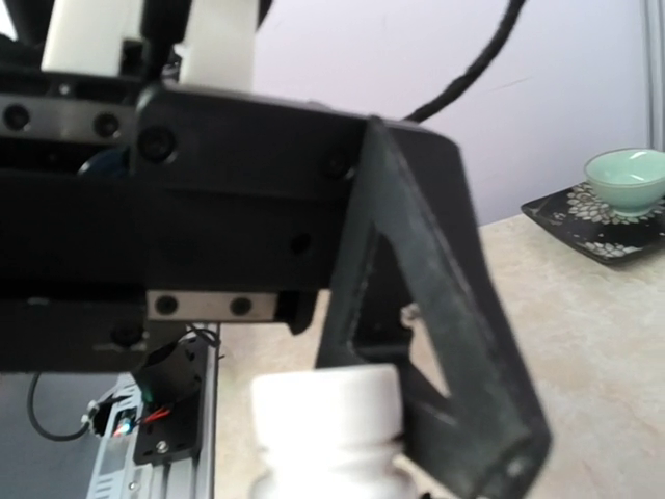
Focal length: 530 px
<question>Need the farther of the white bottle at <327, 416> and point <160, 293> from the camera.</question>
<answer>Point <160, 293></answer>
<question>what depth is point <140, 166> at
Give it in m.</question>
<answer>About 0.103 meters</answer>
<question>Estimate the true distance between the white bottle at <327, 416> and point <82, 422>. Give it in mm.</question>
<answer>About 578 millimeters</answer>
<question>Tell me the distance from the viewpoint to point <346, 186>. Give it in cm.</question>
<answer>About 12.3 centimeters</answer>
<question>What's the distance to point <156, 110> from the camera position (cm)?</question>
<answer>About 10.0 centimeters</answer>
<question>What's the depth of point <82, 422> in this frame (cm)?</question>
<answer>About 55.5 centimeters</answer>
